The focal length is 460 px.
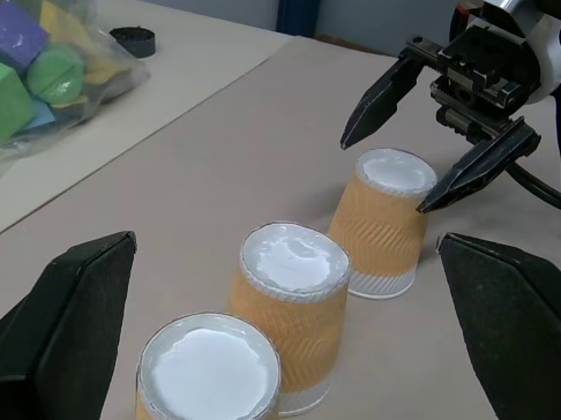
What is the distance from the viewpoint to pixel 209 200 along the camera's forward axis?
36.6 cm

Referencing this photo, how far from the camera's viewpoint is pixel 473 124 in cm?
29.1

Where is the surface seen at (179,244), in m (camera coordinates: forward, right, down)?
(0.320, -0.072, 0.024)

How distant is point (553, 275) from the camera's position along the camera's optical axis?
7.8 cm

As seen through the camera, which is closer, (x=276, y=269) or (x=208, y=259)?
(x=276, y=269)

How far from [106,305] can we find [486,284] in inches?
2.80

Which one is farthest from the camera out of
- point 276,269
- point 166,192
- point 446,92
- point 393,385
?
point 166,192

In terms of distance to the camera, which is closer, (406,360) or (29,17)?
(406,360)

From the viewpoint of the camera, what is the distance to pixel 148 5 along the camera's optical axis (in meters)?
0.808

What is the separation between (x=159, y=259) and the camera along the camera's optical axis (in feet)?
1.004

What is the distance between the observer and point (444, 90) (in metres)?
0.303

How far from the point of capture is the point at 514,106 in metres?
0.277

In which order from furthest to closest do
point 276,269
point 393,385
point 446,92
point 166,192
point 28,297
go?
point 166,192, point 446,92, point 393,385, point 276,269, point 28,297

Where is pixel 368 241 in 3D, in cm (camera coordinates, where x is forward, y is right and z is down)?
(29.1, 5.5, 2.0)

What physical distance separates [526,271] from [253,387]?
10.7 centimetres

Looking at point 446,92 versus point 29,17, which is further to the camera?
point 29,17

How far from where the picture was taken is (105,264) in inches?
3.24

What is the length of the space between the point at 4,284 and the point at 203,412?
195 millimetres

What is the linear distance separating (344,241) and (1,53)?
0.328m

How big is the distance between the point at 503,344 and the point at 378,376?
0.185 m

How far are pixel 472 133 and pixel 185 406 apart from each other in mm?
237

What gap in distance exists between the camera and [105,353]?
0.262 ft

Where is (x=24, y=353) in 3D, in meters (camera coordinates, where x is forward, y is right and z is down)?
(0.058, -0.034, 0.019)
